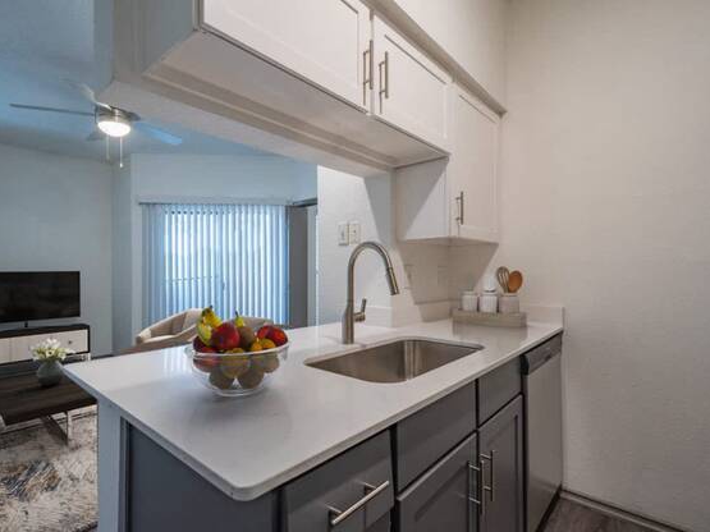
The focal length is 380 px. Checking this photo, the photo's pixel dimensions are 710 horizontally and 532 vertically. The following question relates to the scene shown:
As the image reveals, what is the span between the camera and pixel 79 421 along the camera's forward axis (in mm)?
2664

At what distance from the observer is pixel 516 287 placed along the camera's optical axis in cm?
190

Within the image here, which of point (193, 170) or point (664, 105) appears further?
point (193, 170)

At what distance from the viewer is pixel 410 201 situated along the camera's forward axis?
178 cm

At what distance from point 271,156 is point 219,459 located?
474 cm

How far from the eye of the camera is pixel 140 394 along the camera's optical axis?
0.82 metres

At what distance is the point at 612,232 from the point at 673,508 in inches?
46.9

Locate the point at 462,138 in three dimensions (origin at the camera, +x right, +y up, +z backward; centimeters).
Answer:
(50, 59, -173)

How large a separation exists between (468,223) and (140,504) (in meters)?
1.55

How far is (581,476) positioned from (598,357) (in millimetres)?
573

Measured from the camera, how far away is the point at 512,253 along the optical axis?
2.03 m

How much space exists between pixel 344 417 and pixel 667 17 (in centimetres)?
214

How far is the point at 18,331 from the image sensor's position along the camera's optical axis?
4041 millimetres

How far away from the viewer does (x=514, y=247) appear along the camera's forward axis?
2.03 metres

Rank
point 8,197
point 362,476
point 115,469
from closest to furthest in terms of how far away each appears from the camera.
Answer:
point 362,476
point 115,469
point 8,197

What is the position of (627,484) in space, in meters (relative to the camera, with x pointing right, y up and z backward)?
(1.21, -0.97, -1.68)

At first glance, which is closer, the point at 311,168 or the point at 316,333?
the point at 316,333

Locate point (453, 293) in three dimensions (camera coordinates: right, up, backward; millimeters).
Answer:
(589, -164, -2249)

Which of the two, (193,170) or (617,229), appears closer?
(617,229)

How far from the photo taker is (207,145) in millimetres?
4269

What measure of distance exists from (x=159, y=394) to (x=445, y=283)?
5.64ft

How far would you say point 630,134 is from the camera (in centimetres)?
170

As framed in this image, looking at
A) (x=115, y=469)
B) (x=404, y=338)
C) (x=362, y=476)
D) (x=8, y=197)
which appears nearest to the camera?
(x=362, y=476)
